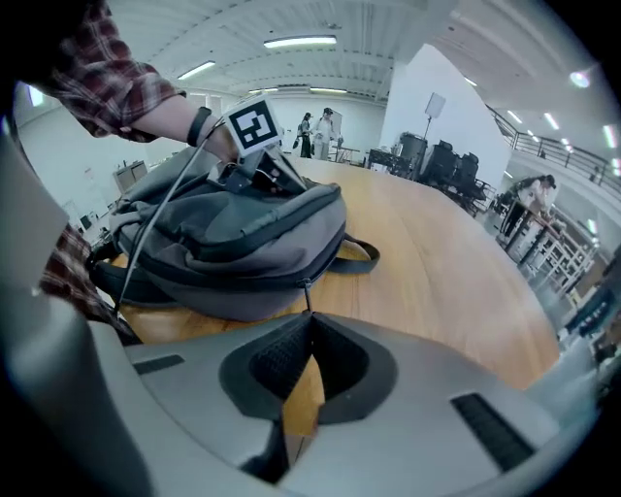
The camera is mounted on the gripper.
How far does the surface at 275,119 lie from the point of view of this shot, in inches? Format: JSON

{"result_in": 6.0}

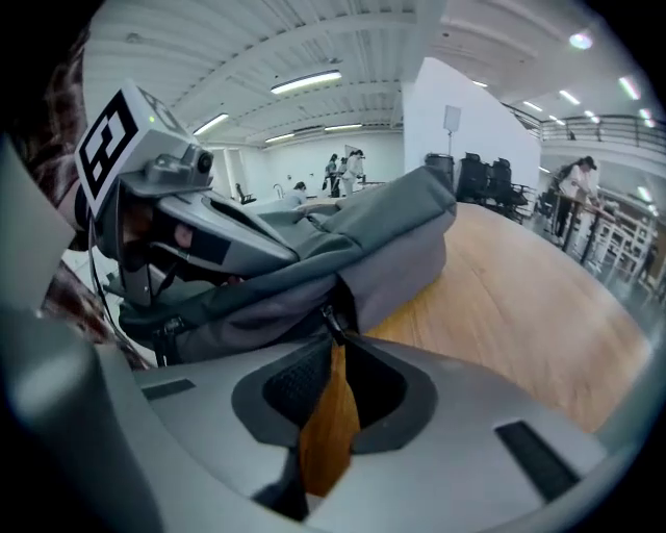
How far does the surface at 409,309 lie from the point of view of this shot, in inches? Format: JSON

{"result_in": 6.6}

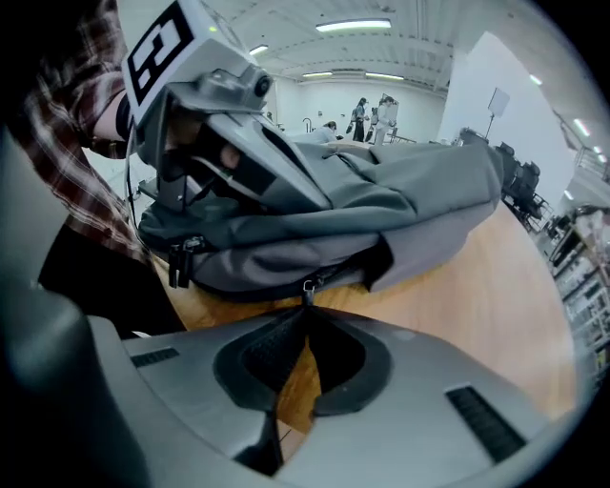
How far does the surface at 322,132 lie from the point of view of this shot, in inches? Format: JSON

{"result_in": 79.4}

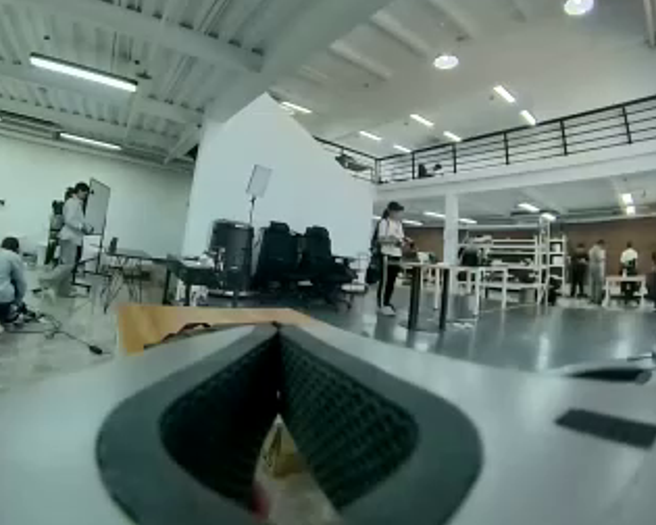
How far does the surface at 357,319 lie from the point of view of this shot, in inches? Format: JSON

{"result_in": 162.2}

